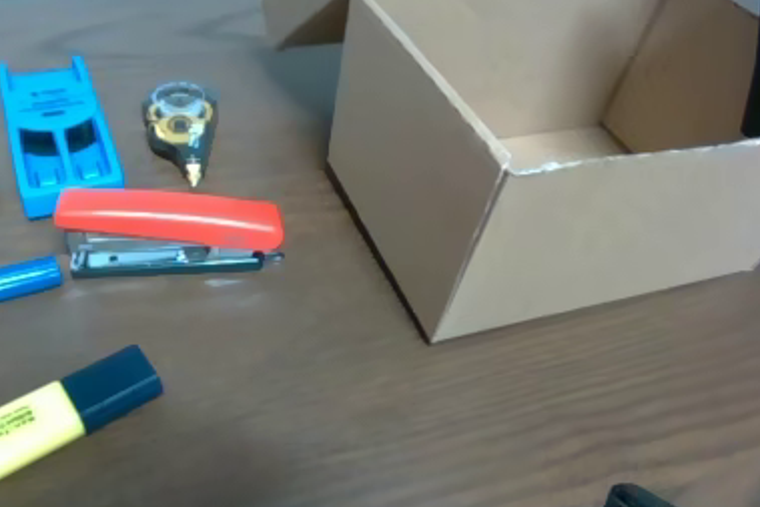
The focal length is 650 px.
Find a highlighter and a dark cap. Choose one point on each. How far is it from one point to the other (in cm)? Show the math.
Highlighter: at (25, 429), depth ~ 23.7 cm
Dark cap: at (113, 385), depth ~ 25.2 cm
Offset in the image plane ~ 3.1 cm
Depth offset = 25.2 - 23.7 = 1.5 cm
Straight-line distance = sqrt(offset in the image plane**2 + depth offset**2) = sqrt(3.1**2 + 1.5**2) = 3.4 cm
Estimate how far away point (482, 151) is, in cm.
23.0
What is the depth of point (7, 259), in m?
0.32
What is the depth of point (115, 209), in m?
0.29
